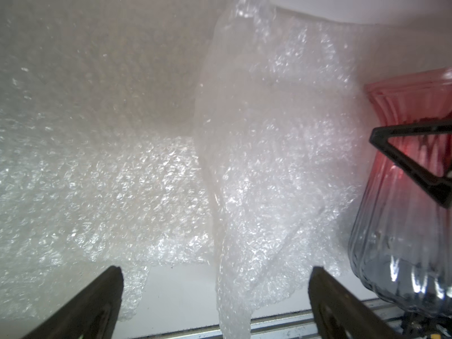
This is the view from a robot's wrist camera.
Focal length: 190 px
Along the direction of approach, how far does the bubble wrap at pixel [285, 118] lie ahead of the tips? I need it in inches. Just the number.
5.7

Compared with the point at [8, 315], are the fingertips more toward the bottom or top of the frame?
top

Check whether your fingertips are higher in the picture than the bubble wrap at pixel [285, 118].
no

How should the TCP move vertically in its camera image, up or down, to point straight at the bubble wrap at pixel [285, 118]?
up

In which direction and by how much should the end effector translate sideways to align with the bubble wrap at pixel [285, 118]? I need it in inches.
3.0 to the right

